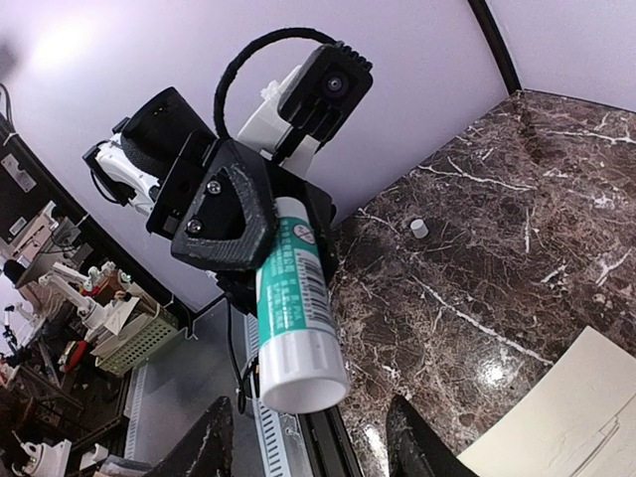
Test: the glue stick width greater than 50 mm? Write 1 for yes and 0 for no.
Answer:
0
Between the envelope and the glue stick, which is at greater depth?
Answer:
The envelope.
How far away from the viewer does the small white cap sit? [millimetres]
Answer:
531 mm.
